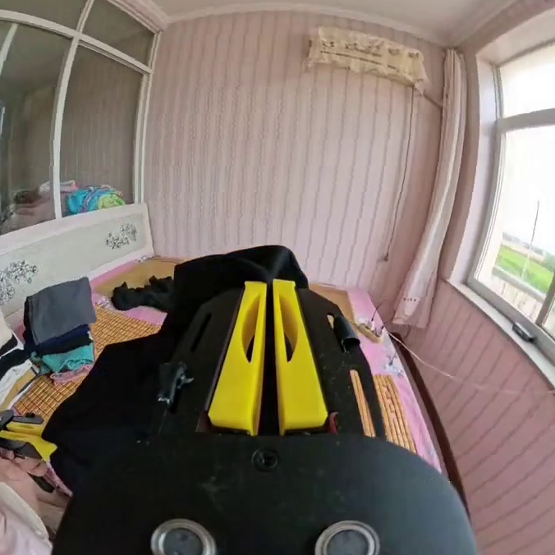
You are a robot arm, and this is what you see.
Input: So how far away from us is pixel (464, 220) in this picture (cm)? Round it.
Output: Looks like 129 cm.
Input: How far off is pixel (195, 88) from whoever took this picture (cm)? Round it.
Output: Maybe 145 cm.
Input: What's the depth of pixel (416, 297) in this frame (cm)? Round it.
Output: The camera is 162 cm from pixel (416, 297).
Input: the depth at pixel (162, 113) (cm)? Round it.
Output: Its depth is about 153 cm.
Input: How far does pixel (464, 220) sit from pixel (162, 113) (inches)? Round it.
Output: I'd say 98 in.
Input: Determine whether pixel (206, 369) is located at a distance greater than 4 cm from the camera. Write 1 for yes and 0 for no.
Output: 1
